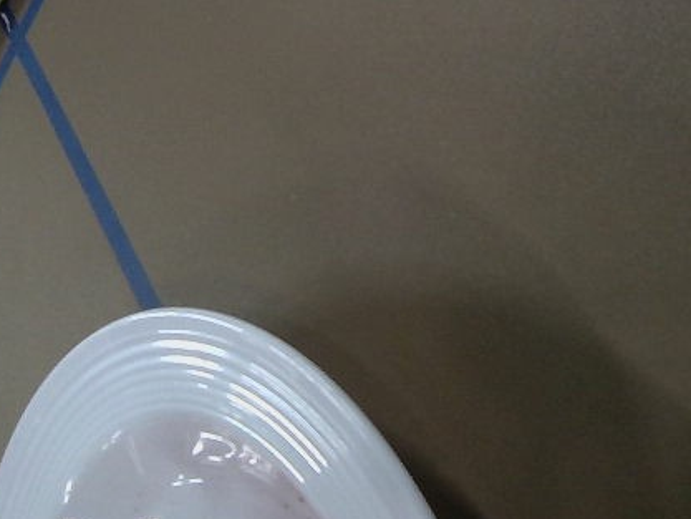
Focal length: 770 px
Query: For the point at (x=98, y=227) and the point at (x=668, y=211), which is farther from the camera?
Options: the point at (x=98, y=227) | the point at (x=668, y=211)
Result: the point at (x=98, y=227)
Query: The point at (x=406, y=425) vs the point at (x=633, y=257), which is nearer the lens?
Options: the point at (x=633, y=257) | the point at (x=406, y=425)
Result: the point at (x=633, y=257)
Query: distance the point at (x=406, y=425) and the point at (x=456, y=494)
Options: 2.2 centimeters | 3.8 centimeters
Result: 2.2 centimeters
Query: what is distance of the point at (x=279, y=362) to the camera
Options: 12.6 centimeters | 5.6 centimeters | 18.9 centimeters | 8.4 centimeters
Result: 18.9 centimeters
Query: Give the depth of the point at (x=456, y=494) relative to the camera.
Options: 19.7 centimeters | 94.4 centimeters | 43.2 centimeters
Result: 19.7 centimeters
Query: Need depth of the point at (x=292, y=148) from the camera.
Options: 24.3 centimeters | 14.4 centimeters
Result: 24.3 centimeters
